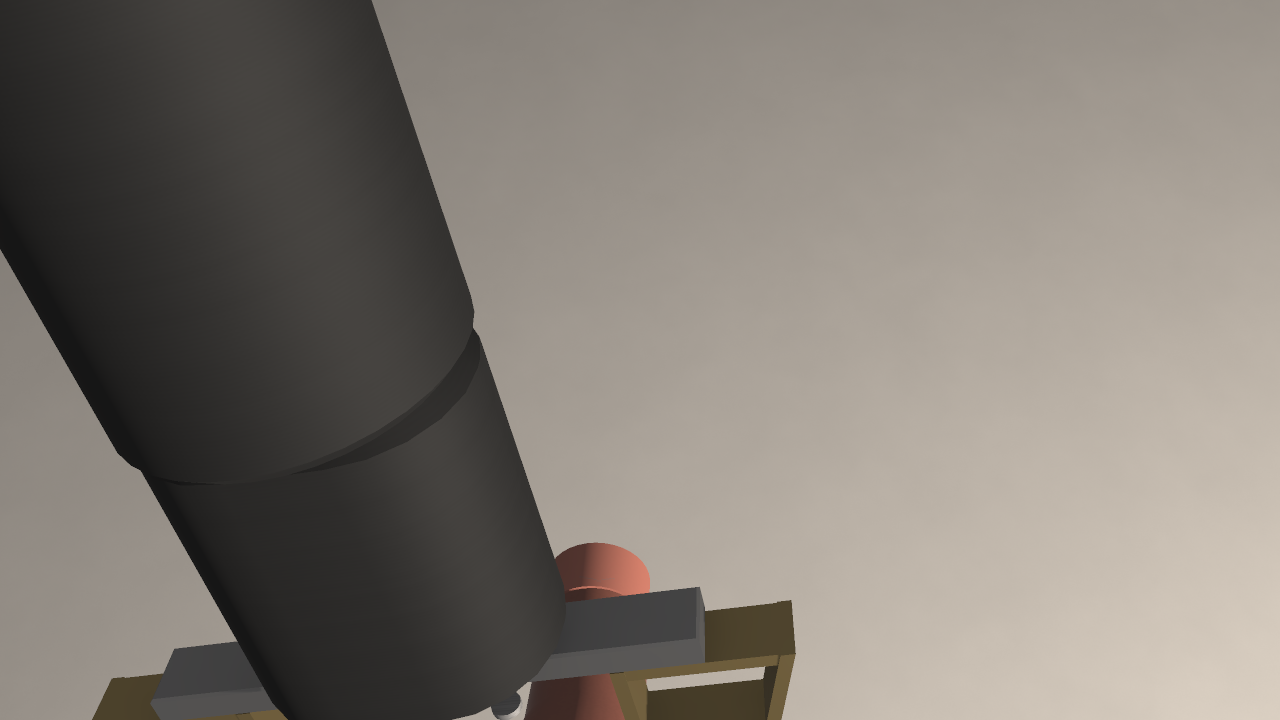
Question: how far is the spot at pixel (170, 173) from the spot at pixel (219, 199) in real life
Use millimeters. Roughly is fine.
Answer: 6 millimetres.

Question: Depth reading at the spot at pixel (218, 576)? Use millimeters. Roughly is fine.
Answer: 185 millimetres.

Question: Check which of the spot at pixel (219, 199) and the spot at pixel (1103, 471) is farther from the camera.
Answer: The spot at pixel (1103, 471).

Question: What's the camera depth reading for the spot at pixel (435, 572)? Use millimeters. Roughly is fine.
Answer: 183 millimetres.

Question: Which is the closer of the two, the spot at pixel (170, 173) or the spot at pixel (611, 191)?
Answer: The spot at pixel (170, 173).

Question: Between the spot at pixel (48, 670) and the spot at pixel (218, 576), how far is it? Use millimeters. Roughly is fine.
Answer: 584 millimetres.

